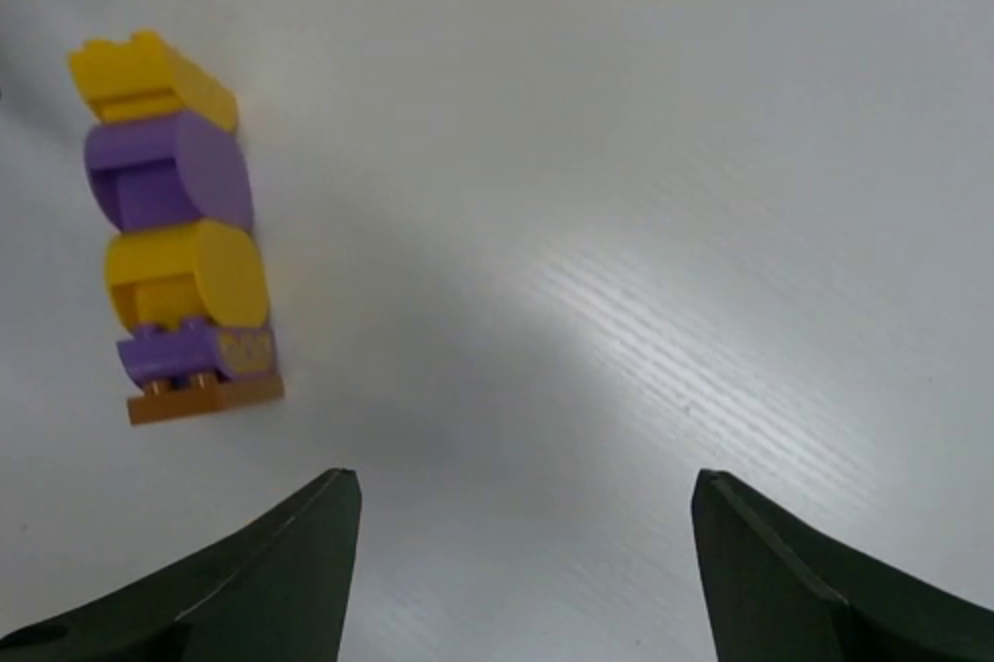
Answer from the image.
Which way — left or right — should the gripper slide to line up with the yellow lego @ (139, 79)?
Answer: left
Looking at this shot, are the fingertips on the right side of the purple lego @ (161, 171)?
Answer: yep
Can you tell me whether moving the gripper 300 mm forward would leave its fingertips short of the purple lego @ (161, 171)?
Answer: nope
